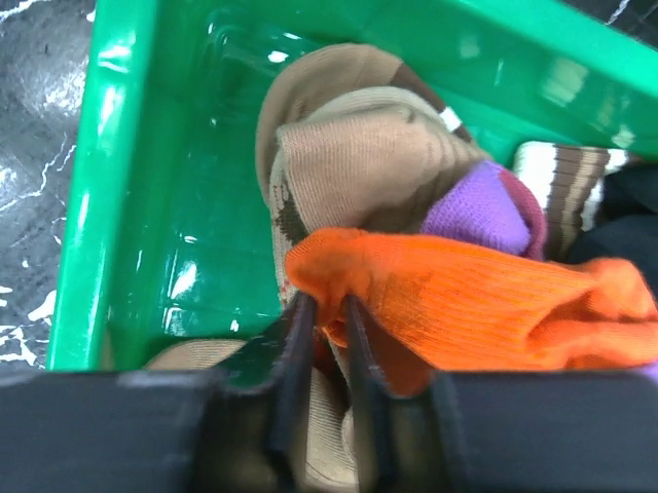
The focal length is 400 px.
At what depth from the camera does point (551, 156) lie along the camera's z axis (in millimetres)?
171

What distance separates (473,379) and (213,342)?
0.461ft

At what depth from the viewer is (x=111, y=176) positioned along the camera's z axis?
0.291 feet

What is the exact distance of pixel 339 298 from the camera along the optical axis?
0.400ft

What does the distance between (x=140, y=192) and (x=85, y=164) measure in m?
0.017

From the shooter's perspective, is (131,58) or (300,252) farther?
(300,252)

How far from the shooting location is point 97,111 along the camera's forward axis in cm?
8.4

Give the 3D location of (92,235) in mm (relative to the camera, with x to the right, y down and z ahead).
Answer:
(-55, -3, 90)

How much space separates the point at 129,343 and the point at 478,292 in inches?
4.41

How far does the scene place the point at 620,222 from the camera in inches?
6.81

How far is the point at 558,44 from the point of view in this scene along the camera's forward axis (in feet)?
0.355

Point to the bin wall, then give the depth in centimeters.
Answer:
(114, 185), 8.9 centimeters

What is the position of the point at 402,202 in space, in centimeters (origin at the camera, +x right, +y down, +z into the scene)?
(2.2, -1.5, 12.8)

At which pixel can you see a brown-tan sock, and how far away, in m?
(360,154), 0.115 m

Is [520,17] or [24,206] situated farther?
[24,206]

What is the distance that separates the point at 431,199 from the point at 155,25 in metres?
0.088

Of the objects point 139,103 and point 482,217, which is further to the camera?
point 482,217

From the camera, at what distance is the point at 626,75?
4.58 inches

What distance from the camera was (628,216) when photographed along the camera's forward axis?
17.7 cm
